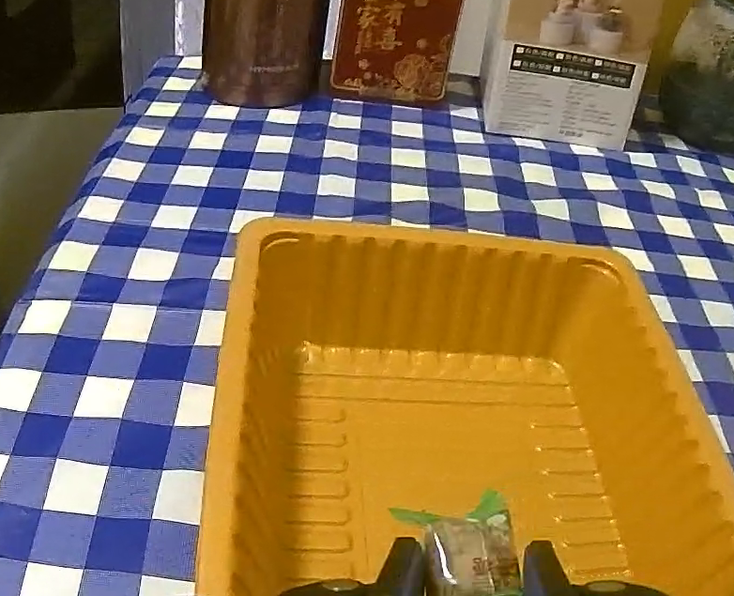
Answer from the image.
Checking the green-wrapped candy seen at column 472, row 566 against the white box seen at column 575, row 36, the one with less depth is the green-wrapped candy.
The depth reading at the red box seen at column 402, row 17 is 23.1 in.
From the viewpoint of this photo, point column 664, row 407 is 12.0 in away.
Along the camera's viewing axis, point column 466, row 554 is 5.4 in out.
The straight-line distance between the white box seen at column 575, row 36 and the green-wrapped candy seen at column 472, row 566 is 21.0 in.
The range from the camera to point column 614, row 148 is 24.5 in.
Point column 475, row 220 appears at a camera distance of 20.0 in.
